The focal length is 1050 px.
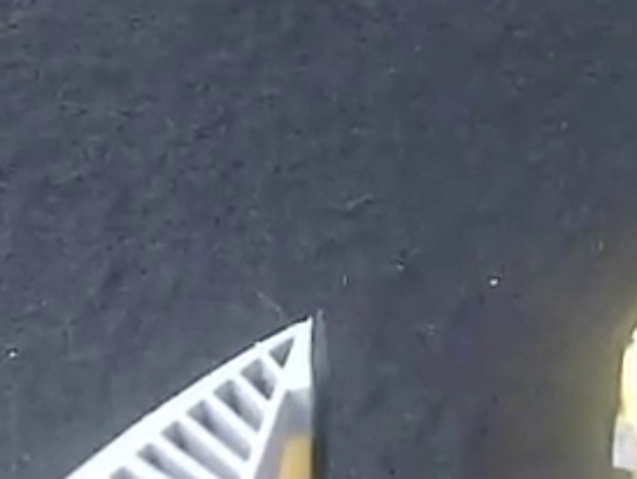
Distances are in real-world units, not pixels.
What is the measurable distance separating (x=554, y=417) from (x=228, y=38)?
11.3 cm

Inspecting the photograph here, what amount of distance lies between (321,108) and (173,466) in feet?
0.47

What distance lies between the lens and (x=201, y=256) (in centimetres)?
21.4

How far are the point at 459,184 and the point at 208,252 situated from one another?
0.174ft

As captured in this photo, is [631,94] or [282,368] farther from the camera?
[631,94]

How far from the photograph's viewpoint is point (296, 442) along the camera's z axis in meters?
0.11

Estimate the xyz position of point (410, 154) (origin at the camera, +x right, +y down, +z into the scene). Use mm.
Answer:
(19, -18, 224)

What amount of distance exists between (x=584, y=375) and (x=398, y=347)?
0.116 feet

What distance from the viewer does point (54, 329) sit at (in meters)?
0.21

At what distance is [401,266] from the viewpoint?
21.0cm

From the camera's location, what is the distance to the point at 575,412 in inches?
7.55

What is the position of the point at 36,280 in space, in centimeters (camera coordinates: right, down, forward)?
(-5.4, 0.8, 21.3)

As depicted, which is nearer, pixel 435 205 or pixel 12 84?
pixel 435 205

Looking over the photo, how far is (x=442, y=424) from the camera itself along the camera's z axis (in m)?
0.19

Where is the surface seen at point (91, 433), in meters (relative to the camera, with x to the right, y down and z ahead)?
(-0.040, 0.034, 0.197)

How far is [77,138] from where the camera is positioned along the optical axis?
23.0 centimetres

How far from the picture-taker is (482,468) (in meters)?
0.19

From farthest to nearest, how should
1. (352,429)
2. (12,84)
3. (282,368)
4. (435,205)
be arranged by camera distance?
(12,84)
(435,205)
(352,429)
(282,368)

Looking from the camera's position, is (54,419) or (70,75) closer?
(54,419)

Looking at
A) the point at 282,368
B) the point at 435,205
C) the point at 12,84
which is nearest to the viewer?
the point at 282,368

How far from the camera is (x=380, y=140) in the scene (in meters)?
0.23

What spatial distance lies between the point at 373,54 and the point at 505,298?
6.8cm

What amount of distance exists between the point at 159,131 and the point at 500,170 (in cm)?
7.4
